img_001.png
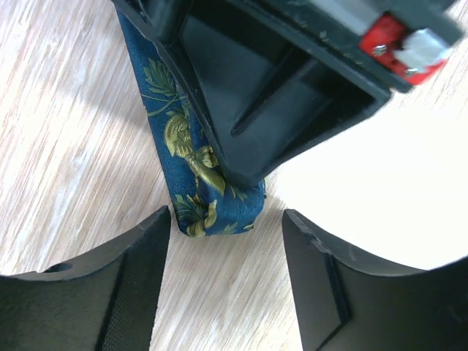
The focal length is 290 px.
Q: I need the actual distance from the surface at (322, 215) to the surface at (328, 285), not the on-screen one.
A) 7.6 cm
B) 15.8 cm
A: A)
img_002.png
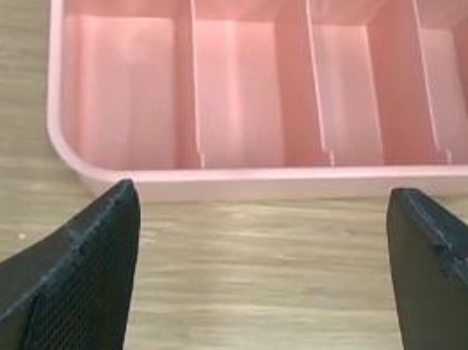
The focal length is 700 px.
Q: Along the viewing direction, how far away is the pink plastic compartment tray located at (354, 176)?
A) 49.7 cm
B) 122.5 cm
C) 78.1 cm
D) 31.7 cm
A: D)
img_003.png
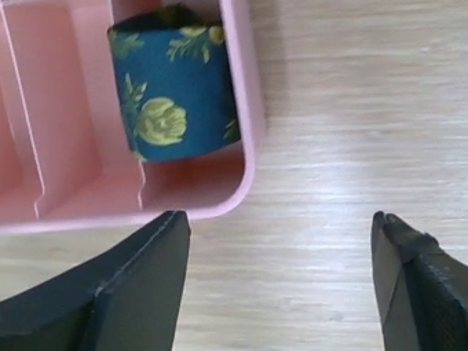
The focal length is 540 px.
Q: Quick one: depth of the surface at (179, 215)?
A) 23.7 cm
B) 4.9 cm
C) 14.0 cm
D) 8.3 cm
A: C)
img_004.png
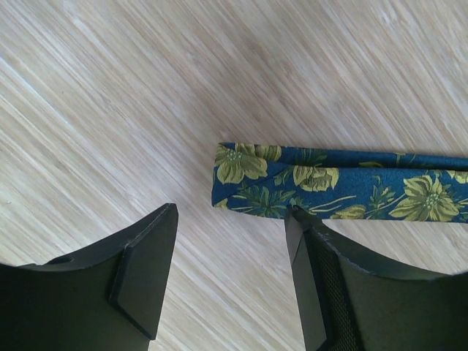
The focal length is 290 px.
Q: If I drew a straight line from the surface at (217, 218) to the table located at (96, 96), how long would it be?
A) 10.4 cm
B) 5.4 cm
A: A)
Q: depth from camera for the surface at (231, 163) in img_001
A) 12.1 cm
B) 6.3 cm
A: A)
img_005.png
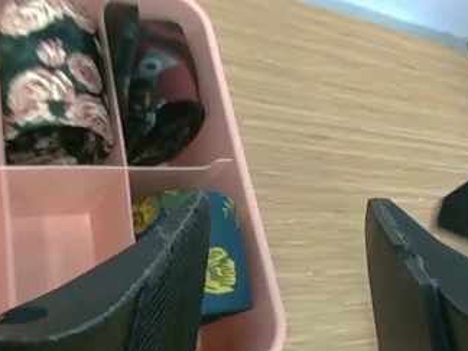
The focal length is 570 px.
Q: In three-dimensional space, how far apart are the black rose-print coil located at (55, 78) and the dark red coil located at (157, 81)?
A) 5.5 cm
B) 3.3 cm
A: A)
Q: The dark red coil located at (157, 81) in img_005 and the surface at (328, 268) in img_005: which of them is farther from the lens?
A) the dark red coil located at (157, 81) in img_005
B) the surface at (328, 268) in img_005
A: B)
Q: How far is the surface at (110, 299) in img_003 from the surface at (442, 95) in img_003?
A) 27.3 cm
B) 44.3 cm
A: A)
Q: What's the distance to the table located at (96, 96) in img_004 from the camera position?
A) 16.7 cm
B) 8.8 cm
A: A)
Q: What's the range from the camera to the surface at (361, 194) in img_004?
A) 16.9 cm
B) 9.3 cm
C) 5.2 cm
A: A)
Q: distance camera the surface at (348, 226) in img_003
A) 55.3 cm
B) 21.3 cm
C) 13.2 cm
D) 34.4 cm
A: D)
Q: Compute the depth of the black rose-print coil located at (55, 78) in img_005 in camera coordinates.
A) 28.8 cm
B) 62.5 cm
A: A)
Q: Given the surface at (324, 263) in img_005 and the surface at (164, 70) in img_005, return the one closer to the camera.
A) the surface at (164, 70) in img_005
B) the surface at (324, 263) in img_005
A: A)
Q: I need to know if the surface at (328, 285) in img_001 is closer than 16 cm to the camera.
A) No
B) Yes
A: B)
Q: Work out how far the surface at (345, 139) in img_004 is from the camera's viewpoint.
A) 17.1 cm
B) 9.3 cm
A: A)
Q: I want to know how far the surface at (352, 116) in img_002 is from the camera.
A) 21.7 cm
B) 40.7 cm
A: B)
